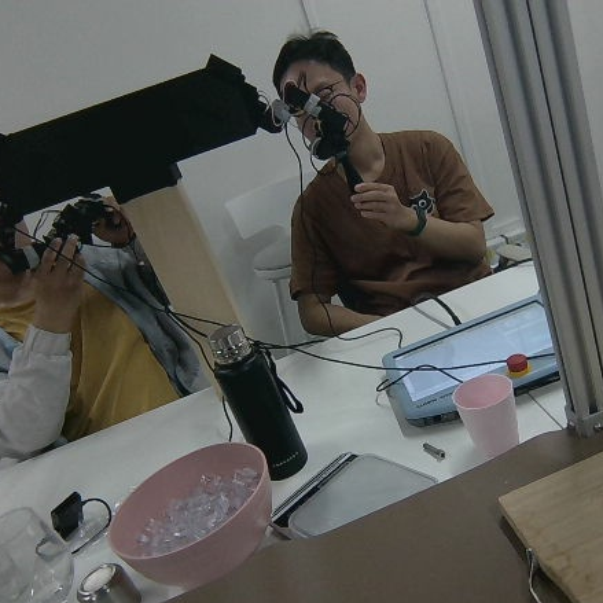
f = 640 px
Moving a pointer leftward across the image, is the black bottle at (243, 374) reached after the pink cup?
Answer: Yes.
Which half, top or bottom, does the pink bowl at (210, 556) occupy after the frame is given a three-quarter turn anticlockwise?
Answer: Top.
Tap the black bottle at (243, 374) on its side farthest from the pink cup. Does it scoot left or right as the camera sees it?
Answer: Right.
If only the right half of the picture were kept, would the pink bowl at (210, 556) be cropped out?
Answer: Yes.
